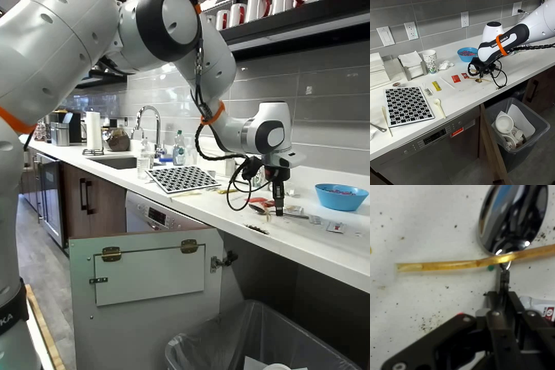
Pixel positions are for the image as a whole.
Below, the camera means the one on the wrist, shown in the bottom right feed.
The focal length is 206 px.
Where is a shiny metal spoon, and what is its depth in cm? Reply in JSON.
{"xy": [514, 220], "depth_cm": 13.1}
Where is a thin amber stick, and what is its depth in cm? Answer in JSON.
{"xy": [451, 265], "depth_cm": 14.9}
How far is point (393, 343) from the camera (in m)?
0.175
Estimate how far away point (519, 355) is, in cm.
8.4
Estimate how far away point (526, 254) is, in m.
0.151
